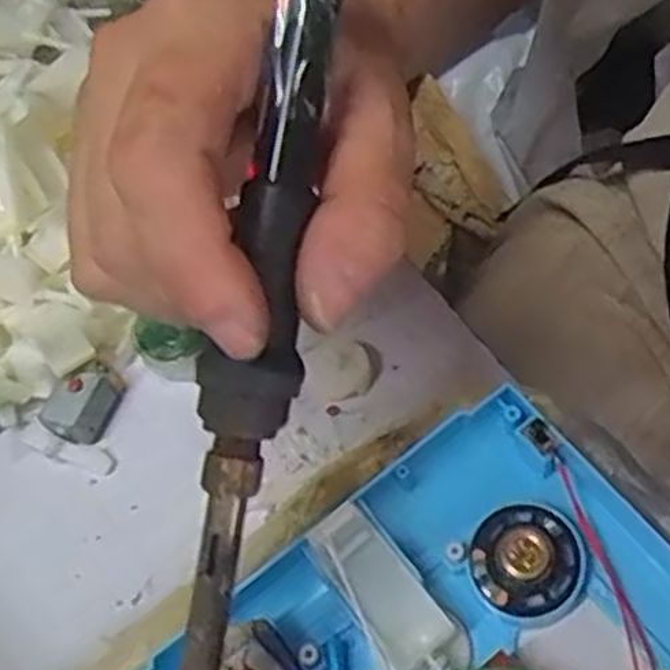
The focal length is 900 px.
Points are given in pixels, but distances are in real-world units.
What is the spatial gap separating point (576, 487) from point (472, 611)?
4.3 cm

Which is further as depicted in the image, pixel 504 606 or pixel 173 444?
pixel 173 444

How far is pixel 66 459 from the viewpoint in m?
0.316

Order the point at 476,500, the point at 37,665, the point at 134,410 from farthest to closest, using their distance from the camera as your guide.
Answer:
1. the point at 134,410
2. the point at 37,665
3. the point at 476,500

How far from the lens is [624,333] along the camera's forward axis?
1.205 ft

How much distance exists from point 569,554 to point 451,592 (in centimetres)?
3.3

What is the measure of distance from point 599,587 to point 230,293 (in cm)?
13.2

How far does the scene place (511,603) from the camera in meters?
0.237

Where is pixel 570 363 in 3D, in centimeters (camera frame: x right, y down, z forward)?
(9.8, 1.2, 37.2)

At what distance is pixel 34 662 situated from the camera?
28.8 centimetres

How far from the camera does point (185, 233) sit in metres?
0.174

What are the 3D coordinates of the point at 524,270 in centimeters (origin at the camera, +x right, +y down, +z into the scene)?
(8.7, -3.0, 41.0)

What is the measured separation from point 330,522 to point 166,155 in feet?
0.359

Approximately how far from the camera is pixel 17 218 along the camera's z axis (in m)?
0.332

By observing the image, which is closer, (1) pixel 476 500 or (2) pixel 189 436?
(1) pixel 476 500

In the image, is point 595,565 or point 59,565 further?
point 59,565

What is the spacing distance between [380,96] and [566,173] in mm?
256

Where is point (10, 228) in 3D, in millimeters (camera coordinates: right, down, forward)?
(-116, -39, 329)

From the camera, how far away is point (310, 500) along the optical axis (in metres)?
0.253

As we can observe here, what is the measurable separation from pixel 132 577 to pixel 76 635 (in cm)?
2.2

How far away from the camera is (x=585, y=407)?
36.1 cm

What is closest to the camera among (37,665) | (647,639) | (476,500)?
(647,639)

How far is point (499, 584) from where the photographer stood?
0.239 meters
